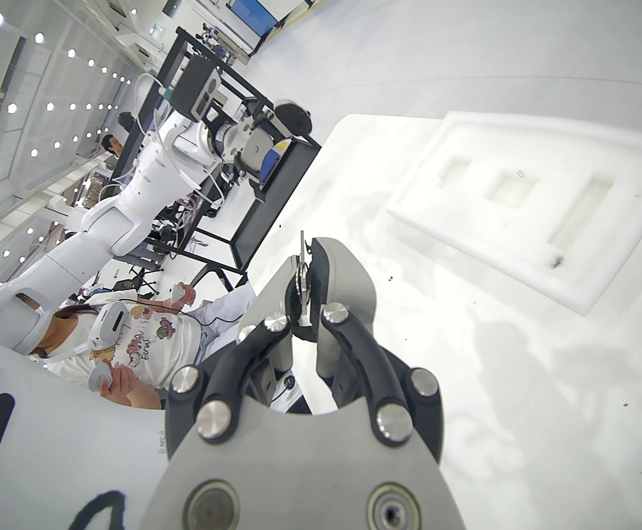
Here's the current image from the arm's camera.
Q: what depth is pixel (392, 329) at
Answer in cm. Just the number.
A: 39.6
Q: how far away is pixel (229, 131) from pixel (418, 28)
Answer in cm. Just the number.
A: 209.9
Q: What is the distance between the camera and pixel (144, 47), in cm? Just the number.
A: 480.6
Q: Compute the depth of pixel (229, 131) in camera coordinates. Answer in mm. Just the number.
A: 359
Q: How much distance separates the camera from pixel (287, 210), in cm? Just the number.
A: 77.5
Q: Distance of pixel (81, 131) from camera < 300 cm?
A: no
